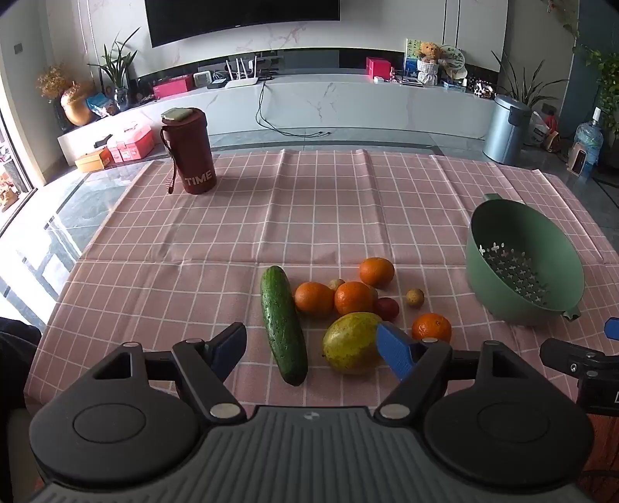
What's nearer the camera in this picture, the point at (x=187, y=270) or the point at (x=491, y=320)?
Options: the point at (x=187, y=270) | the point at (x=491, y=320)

the point at (x=491, y=320)

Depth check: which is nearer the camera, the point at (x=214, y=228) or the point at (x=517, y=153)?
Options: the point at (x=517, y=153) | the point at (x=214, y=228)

the point at (x=214, y=228)

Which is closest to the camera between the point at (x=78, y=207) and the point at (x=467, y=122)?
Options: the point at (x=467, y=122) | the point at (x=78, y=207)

the point at (x=78, y=207)

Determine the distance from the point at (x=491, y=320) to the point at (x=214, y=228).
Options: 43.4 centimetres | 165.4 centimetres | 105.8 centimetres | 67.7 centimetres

43.4 centimetres

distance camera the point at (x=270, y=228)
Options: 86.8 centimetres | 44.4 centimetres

44.4 centimetres

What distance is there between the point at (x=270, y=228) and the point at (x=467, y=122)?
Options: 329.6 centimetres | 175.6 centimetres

175.6 centimetres

